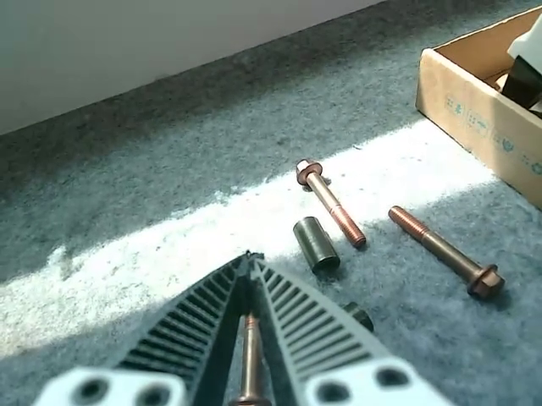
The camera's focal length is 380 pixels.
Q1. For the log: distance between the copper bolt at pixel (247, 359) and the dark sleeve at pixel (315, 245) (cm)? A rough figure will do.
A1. Estimated: 7 cm.

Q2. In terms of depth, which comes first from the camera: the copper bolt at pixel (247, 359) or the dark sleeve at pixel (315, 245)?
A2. It's the copper bolt.

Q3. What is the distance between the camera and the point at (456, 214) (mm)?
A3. The camera is 238 mm from the point at (456, 214).

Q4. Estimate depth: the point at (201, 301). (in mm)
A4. 105 mm, roughly.

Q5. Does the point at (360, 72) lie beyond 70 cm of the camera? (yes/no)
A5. no

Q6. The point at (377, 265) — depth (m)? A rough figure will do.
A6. 0.22 m or so.

